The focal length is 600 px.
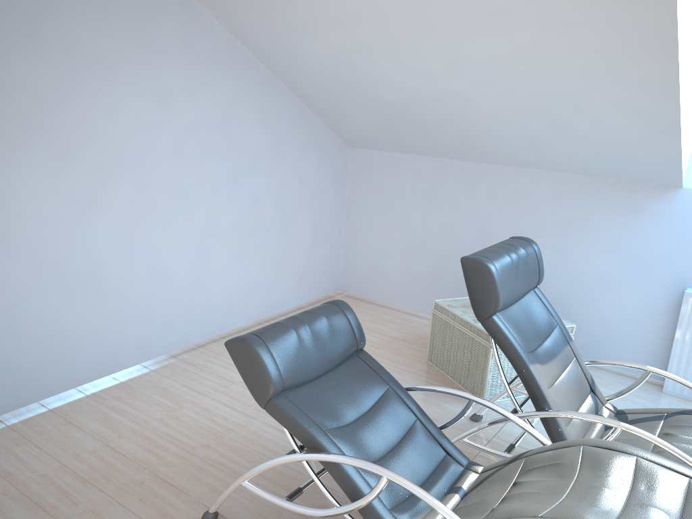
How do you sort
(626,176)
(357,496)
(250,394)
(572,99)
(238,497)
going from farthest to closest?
1. (626,176)
2. (250,394)
3. (572,99)
4. (238,497)
5. (357,496)

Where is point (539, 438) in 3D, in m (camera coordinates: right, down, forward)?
(0.84, 0.78, 2.60)

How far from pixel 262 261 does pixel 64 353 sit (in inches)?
71.4

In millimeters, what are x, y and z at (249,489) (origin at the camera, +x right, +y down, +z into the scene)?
(-417, 998, 2598)

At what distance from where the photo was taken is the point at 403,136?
16.7ft

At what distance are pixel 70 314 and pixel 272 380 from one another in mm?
1892

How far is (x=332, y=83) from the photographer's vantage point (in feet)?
14.9

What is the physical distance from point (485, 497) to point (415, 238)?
11.0ft

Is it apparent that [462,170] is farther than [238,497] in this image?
Yes

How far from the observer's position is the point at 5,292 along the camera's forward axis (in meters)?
3.37

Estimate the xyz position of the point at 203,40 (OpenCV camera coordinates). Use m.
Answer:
(-0.99, -1.51, 4.13)

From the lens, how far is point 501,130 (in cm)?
436

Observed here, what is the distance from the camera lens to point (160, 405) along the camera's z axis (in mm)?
3794

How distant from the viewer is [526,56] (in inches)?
132

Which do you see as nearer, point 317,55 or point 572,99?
point 572,99

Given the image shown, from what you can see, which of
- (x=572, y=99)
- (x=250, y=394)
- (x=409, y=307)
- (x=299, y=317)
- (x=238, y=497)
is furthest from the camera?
(x=409, y=307)

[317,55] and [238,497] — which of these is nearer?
[238,497]

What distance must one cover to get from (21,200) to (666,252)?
14.1 feet

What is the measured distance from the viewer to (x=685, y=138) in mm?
3803

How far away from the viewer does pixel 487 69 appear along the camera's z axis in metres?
3.62

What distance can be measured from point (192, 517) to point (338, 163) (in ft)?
12.0

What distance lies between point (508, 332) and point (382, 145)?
2.96 m

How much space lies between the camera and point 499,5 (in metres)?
3.00
